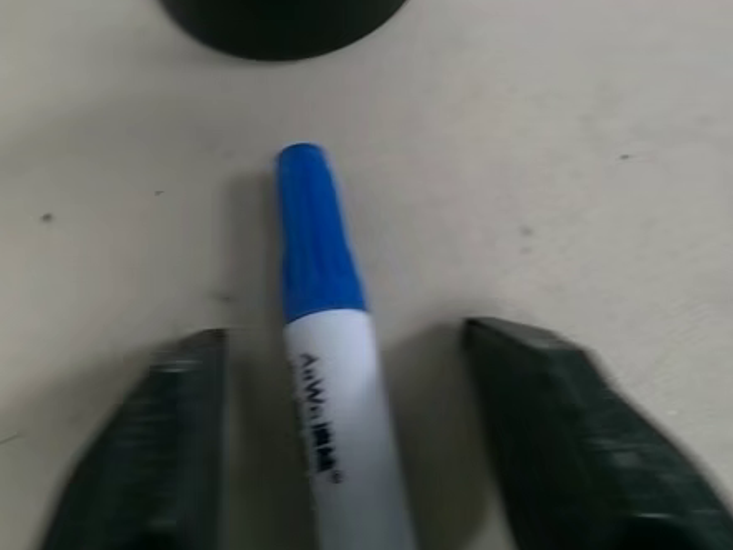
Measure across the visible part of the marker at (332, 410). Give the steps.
Physical span ≈ 1.3 cm
Opposite edges: (300, 414), (388, 404)
Span in the image = sqrt((388 - 300)^2 + (414 - 404)^2) = 89 px
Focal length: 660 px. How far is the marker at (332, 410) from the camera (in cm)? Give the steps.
Depth = focal length * physical span / span in the image = 660 * 1.3 / 89 = 9.6 cm
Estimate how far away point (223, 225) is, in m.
0.121
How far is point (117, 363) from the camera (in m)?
0.112
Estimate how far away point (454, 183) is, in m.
0.122
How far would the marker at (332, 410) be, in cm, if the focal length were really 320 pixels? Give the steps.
Depth = focal length * physical span / span in the image = 320 * 1.3 / 89 = 4.7 cm
